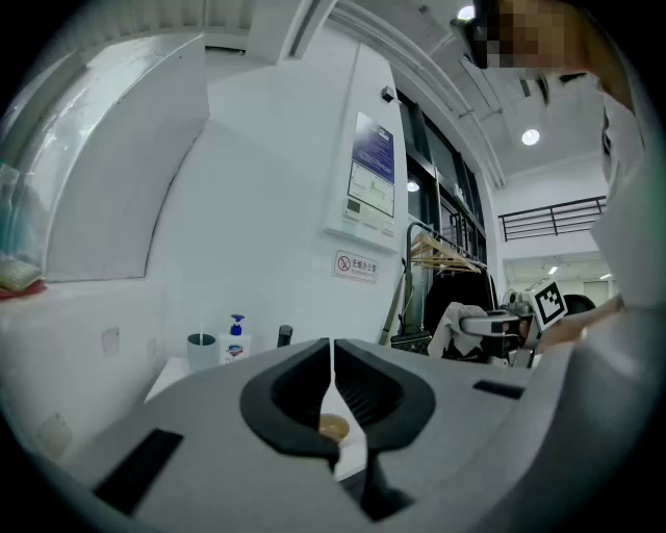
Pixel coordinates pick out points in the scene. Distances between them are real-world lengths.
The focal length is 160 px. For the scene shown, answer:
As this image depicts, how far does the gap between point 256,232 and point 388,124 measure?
1.259 m

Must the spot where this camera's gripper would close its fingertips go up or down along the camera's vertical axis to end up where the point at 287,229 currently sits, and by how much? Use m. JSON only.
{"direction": "up", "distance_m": 0.189}

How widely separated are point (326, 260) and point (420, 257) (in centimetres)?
59.3

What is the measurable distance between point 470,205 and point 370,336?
374.8cm

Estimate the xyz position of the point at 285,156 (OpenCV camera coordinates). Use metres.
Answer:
(-0.206, -0.478, 0.602)

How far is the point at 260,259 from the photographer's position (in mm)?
533

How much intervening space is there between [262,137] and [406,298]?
3.392 ft

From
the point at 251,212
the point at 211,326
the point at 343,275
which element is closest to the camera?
the point at 211,326

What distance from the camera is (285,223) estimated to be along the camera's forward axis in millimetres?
587

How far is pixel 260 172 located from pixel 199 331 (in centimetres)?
63.1

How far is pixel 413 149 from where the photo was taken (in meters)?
1.568

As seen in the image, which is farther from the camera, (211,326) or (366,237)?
(366,237)

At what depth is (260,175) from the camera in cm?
54.8

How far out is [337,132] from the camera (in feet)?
2.461

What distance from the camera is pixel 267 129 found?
0.566 meters

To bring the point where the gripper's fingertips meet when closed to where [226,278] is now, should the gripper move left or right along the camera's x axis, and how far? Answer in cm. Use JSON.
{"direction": "left", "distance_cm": 36.5}

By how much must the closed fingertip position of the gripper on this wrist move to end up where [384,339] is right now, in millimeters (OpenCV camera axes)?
(254, 325, 610)

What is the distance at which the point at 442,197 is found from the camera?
6.263 ft

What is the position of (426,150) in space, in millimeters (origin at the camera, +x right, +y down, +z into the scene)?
(1450, -1762, 1897)

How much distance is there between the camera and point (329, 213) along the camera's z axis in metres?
0.629

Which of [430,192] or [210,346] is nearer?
[210,346]

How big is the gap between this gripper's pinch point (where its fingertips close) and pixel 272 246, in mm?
516

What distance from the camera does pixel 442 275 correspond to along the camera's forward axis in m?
1.246

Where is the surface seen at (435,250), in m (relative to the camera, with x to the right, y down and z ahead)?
(0.628, -0.085, 0.853)

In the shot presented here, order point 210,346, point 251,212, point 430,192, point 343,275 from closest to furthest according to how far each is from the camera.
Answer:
1. point 210,346
2. point 251,212
3. point 343,275
4. point 430,192

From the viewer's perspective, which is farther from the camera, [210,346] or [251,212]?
[251,212]

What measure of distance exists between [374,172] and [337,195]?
0.315 metres
